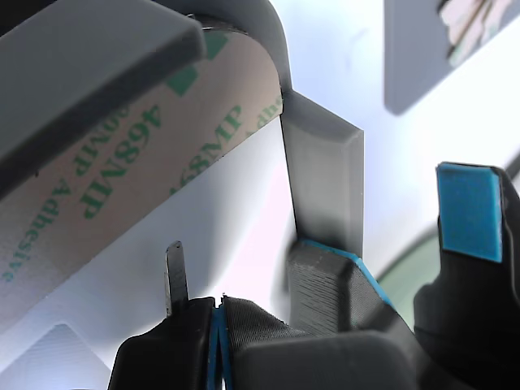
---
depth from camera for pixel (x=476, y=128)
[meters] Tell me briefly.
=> Pixel (x=476, y=128) appears at a camera distance of 0.504 metres.
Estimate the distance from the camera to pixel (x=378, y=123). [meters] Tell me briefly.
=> The picture puts pixel (x=378, y=123) at a depth of 0.362 metres.
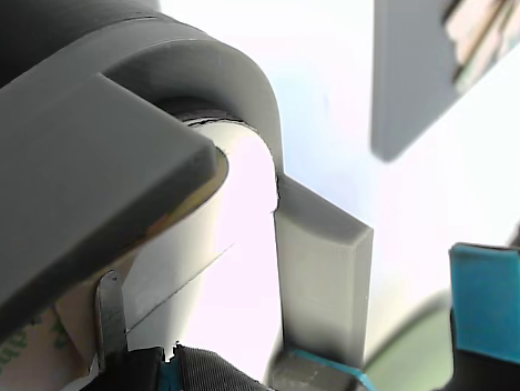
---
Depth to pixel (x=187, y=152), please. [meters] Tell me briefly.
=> The camera is separated from pixel (x=187, y=152) by 0.088 metres.
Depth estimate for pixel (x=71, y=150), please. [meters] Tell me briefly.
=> From the lens, pixel (x=71, y=150) is about 0.089 metres away.
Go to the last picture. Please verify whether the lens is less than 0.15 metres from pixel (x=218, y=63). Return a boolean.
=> true
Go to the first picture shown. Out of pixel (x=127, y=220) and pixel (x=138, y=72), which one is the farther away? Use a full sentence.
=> Of pixel (x=127, y=220) and pixel (x=138, y=72), the more remote from the camera is pixel (x=127, y=220).
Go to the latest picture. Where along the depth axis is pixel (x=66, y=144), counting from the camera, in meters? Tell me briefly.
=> The camera is separated from pixel (x=66, y=144) by 0.090 metres.
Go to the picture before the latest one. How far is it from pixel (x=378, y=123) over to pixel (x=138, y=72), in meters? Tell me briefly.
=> Between pixel (x=378, y=123) and pixel (x=138, y=72), the distance is 0.309 metres.
